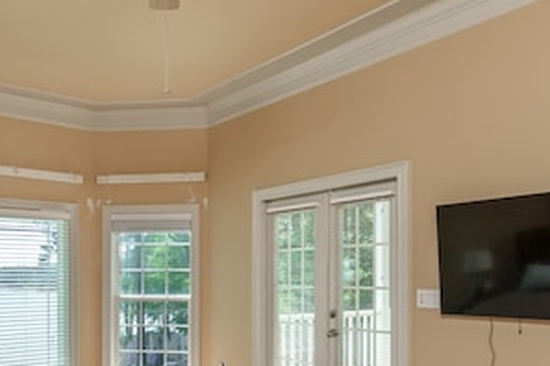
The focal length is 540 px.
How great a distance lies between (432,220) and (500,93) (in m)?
0.82

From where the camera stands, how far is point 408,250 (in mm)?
3611

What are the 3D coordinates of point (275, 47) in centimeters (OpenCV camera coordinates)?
(-2, -94, 411)

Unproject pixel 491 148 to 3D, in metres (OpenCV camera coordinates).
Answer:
(1.24, -0.17, 3.31)

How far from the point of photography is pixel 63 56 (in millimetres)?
4126

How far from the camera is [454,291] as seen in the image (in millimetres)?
3266

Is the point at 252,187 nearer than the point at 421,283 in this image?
No

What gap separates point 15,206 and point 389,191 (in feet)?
10.8

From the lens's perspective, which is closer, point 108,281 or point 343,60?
point 343,60

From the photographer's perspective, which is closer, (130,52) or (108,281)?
(130,52)

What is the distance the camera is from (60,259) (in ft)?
16.6

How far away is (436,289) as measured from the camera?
343cm

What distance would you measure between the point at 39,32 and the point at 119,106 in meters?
1.56

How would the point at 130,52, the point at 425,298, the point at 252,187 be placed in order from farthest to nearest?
the point at 252,187 > the point at 130,52 > the point at 425,298

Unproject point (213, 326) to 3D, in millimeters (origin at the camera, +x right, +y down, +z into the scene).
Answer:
(-595, 1389, 5064)

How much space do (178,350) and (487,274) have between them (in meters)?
3.13

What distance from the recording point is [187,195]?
528 cm

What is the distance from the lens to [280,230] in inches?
186

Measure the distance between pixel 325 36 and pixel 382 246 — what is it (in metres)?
1.50

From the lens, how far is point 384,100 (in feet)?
12.9

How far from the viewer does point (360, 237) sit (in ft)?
13.3

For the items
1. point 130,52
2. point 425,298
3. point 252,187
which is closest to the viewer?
point 425,298

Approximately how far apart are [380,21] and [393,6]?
205mm
